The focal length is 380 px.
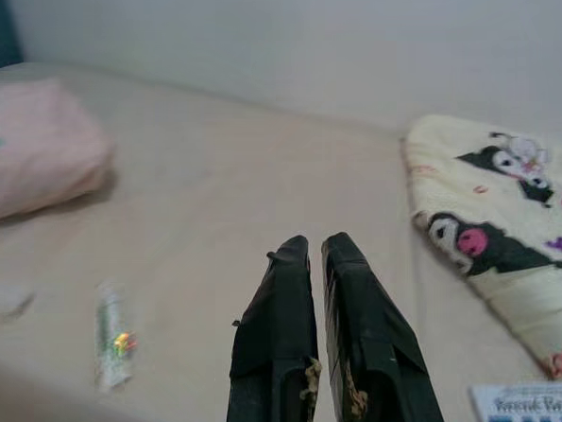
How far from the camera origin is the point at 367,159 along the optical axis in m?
0.892

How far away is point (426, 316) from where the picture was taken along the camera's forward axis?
554mm

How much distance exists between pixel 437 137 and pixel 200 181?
0.547 m

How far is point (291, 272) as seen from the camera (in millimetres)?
80

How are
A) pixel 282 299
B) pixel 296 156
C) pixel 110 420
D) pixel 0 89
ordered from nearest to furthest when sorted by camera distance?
pixel 282 299 < pixel 110 420 < pixel 0 89 < pixel 296 156

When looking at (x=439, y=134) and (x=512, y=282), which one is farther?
(x=439, y=134)

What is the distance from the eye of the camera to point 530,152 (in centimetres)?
86.2

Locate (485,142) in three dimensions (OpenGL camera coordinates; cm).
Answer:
(46.5, 15.5, -87.3)

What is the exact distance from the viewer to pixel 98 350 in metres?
0.473

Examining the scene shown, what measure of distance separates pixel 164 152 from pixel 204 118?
7.19 inches

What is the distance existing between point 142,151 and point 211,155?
15.0 centimetres

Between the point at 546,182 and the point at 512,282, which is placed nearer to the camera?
the point at 512,282

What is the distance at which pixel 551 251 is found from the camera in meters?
0.557

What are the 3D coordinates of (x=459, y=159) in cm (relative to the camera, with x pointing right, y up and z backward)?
(38.4, 11.1, -82.9)

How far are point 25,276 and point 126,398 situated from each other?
9.85 inches

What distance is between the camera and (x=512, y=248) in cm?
53.7

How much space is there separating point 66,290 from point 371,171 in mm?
626

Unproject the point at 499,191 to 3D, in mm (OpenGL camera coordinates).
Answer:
(416, 37, -737)

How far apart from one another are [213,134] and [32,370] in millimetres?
605

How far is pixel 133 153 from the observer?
32.47 inches

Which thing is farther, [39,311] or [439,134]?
[439,134]

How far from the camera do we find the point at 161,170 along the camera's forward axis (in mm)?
791

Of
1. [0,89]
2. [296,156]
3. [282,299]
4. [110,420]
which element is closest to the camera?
[282,299]
